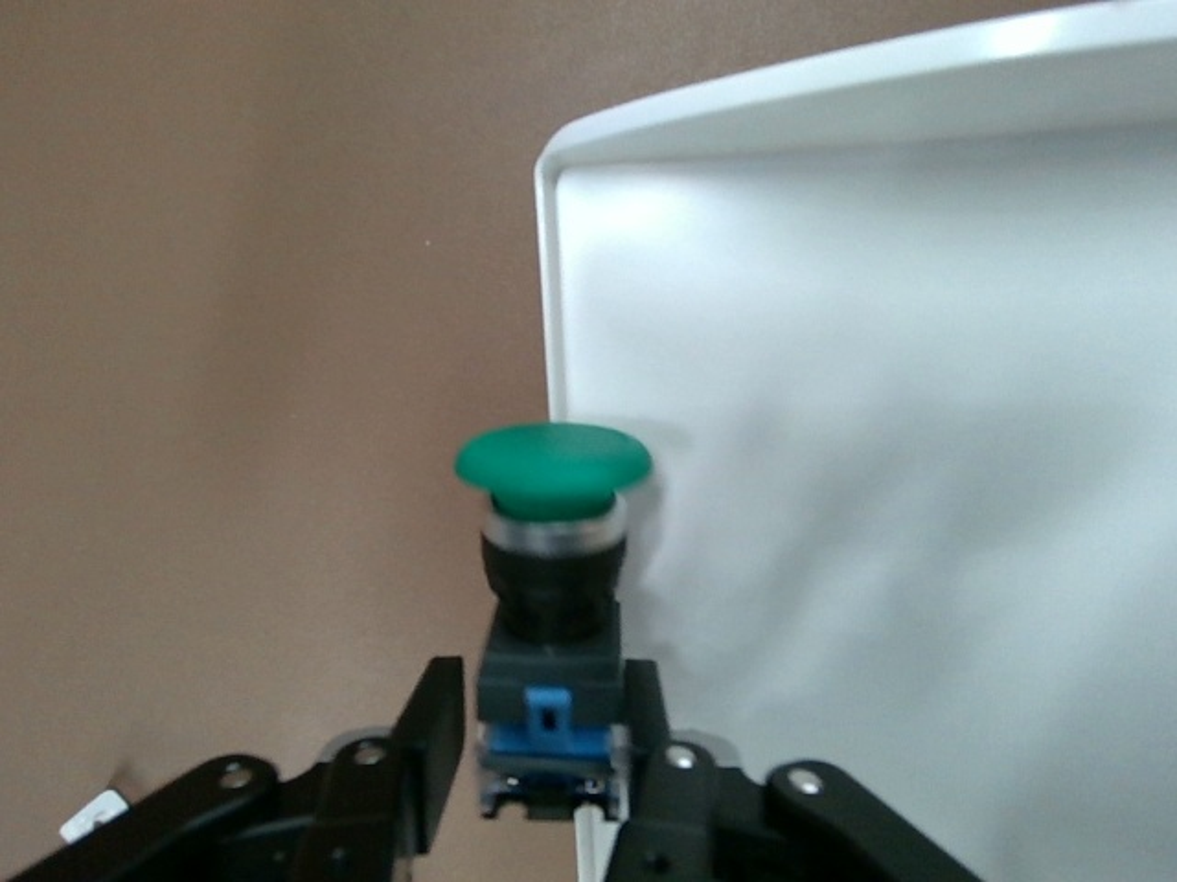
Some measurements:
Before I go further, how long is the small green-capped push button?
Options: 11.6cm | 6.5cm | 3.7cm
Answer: 3.7cm
